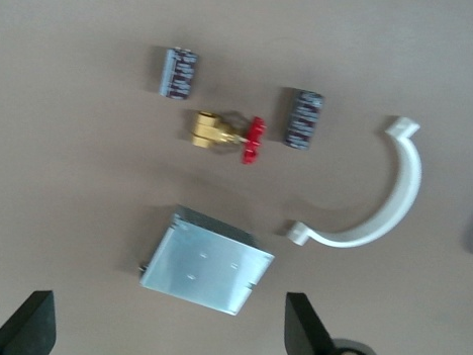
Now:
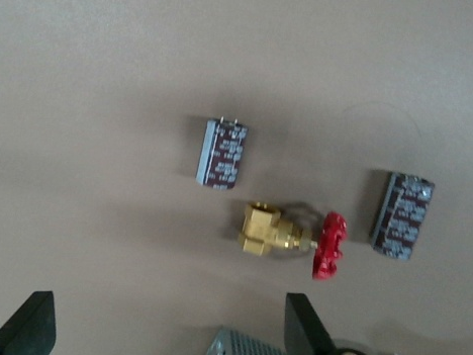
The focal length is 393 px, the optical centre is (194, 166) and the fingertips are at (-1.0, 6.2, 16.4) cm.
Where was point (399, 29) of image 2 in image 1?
out of view
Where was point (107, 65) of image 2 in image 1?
[90, 5]
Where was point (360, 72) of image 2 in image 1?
[276, 15]
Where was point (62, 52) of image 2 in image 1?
out of view
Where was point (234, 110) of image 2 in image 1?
[187, 42]
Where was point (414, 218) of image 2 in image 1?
[310, 120]
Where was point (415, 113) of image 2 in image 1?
[314, 47]
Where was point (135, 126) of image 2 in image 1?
[112, 53]
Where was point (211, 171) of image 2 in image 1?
[170, 86]
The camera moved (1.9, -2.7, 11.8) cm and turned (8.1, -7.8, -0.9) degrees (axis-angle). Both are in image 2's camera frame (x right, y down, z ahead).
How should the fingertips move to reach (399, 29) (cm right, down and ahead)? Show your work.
Same point in image 1: out of view, so can't triangulate
Estimated depth ≈ 28.2 cm
Right of the camera ≈ 14.9 cm
Down from the camera ≈ -9.9 cm
From the fingertips = (right, down, depth) - fingertips = (14.9, -9.9, 28.2) - (-1.0, 6.2, 16.4) = (15.9, -16.1, 11.8) cm
Between the fingers? no
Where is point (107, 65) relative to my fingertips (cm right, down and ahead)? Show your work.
Same point in image 1: (90, 5)
Lens distortion: small
With the camera's turn undone = (90, 5) rotated by (-8.1, 7.8, 0.9) degrees = (151, 69)
Parallax in x = 151 - 107 = 44 px
Pixels from centre = 151 - 194 = -43 px
Depth = (focal length * move right - pixels from centre * move ahead) / parallax = (393 * 1.9 - (-43) * 11.8) / 44 = (746.7 - (-507.4)) / 44 = 1254.1 / 44 = 28.5 cm
Right of the camera = (x - centre x) * depth / focal length = (107 - 194) * 28.5 / 393 = -6.3 cm
Down from the camera = (y - centre y) * depth / focal length = (65 - 166) * 28.5 / 393 = -7.3 cm
From the fingertips = (right, down, depth) - fingertips = (-6.3, -7.3, 28.5) - (-1.0, 6.2, 16.4) = (-5.3, -13.5, 12.1) cm
Between the fingers? no
